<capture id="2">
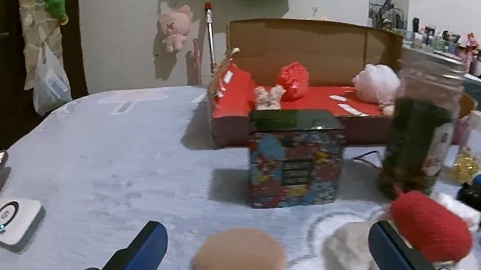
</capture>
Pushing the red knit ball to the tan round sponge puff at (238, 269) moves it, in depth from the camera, closer
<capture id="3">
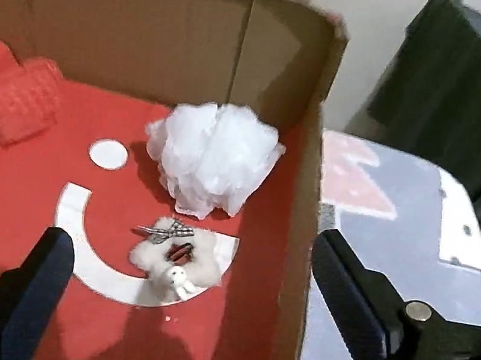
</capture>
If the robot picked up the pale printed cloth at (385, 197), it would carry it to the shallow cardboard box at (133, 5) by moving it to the left in the frame.
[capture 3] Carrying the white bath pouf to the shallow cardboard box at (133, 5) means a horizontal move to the left in the frame.
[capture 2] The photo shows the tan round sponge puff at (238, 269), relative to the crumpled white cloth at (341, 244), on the left.
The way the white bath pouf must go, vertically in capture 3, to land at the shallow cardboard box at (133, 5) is up.
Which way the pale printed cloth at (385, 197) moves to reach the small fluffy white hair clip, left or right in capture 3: left.
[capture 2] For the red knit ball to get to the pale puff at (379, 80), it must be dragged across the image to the right.
